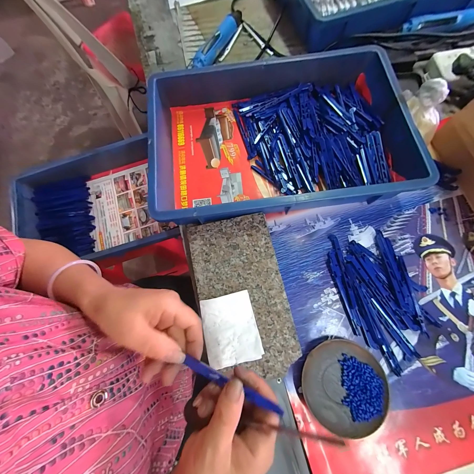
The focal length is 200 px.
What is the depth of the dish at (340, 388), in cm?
29.0
